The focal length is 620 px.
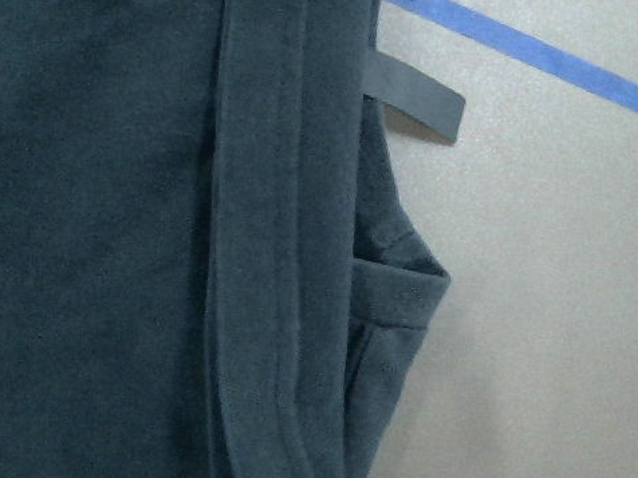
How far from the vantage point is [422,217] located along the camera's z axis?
190 mm

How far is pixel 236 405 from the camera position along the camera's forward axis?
159mm

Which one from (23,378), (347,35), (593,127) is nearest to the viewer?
(23,378)

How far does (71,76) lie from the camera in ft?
0.56

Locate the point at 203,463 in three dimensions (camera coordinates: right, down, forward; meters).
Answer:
(-0.030, 0.058, 0.159)

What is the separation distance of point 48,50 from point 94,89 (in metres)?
0.02

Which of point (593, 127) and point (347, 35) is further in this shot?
point (593, 127)

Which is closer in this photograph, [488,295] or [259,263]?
[259,263]

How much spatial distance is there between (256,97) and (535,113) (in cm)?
9.4

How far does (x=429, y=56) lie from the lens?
7.88 inches

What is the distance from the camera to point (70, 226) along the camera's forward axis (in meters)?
0.16

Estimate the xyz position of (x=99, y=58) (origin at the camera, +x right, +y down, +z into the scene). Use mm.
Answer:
(-61, -50, 172)

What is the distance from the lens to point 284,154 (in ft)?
0.56

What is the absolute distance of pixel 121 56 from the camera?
0.17m

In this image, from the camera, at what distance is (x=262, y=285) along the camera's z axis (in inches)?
6.51

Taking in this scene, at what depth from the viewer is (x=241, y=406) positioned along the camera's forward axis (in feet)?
0.52

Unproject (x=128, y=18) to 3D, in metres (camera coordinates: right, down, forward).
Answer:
(-0.054, -0.063, 0.175)

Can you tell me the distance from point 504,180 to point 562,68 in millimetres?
46

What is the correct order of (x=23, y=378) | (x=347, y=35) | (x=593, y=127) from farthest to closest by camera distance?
(x=593, y=127) → (x=347, y=35) → (x=23, y=378)

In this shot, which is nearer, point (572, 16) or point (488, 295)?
point (488, 295)

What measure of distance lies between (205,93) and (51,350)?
81 mm

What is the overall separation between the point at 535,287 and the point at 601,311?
23 mm

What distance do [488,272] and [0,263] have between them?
138 millimetres
